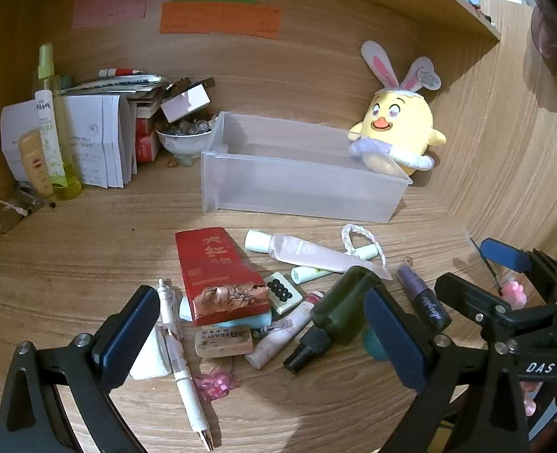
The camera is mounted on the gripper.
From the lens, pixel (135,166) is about 315 millimeters away.
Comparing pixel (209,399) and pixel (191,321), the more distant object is pixel (191,321).
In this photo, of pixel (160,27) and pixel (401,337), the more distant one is pixel (160,27).
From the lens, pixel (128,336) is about 69 millimeters away.
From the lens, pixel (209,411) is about 127 millimeters away.
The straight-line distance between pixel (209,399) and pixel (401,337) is 133 millimeters.
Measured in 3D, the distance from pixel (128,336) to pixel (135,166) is 320 millimeters.
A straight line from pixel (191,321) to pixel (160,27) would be 440 millimeters long.
